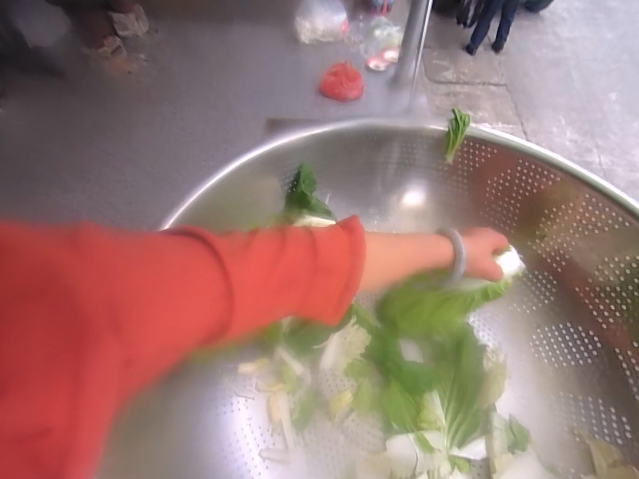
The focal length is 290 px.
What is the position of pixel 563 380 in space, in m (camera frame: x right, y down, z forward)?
(0.349, 0.202, 0.414)

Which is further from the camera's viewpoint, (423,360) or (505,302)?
(505,302)

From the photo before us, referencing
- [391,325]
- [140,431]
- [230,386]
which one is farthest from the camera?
[391,325]

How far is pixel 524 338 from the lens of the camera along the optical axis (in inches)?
17.87

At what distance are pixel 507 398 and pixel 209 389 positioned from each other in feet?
1.370

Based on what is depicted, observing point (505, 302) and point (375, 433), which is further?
point (505, 302)

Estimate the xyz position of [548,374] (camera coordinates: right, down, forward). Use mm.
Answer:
(336, 197, 424)

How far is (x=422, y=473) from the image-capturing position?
1.145ft

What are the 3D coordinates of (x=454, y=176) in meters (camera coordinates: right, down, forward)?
(0.241, -0.113, 0.518)

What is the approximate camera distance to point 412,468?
13.95 inches

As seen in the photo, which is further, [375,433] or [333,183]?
[333,183]

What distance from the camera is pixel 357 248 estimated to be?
0.285 m

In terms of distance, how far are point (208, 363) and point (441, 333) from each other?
327 millimetres

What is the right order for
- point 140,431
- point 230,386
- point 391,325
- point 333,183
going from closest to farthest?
point 140,431, point 230,386, point 391,325, point 333,183

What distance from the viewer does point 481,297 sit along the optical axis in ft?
1.398

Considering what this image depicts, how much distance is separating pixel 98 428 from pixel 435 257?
0.331 m

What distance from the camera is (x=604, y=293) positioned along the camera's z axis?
0.414m

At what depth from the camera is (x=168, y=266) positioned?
0.631 feet

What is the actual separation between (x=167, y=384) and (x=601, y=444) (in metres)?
0.530

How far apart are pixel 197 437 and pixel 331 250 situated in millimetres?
268

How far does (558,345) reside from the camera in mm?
434

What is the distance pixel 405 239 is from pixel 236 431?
0.314 metres

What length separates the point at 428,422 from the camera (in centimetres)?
38.1
